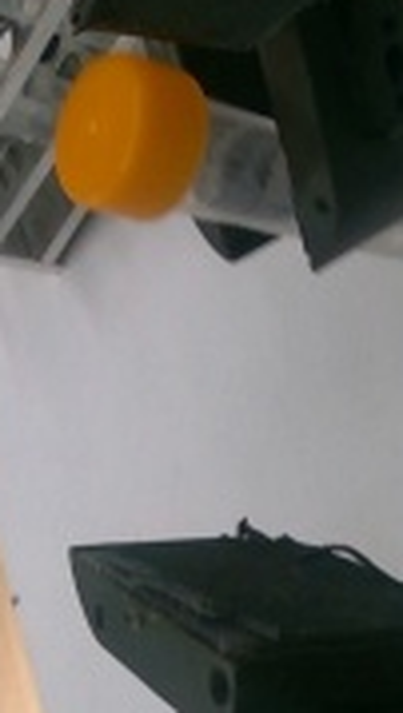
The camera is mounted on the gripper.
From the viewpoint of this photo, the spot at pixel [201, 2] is 3.6 inches away.
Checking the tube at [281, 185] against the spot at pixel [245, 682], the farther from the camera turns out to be the tube at [281, 185].
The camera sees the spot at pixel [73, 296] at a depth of 15.2 inches.
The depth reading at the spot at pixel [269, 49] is 4.9 inches.
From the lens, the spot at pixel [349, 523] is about 10.5 inches away.
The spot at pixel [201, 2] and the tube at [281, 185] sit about 1.7 inches from each other.
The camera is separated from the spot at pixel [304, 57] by 4.7 inches.
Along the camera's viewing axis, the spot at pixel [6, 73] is 12.0 inches out.
